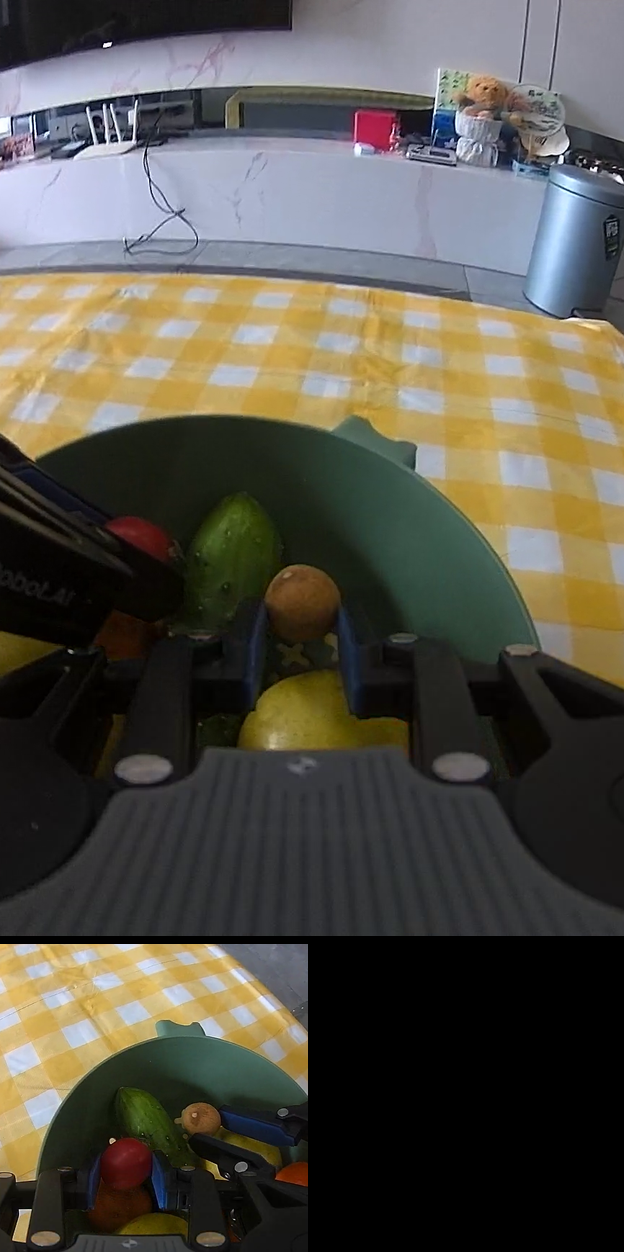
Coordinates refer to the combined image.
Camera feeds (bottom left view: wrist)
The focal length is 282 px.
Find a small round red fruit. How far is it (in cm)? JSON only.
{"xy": [126, 1167], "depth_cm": 14.2}
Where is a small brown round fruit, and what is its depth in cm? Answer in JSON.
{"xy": [201, 1118], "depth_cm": 17.5}
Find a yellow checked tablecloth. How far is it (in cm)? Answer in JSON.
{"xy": [15, 1009], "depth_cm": 27.8}
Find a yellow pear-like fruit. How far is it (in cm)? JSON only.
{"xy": [153, 1224], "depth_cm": 13.5}
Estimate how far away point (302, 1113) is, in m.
0.142
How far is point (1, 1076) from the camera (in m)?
0.241
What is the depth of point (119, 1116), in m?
0.187
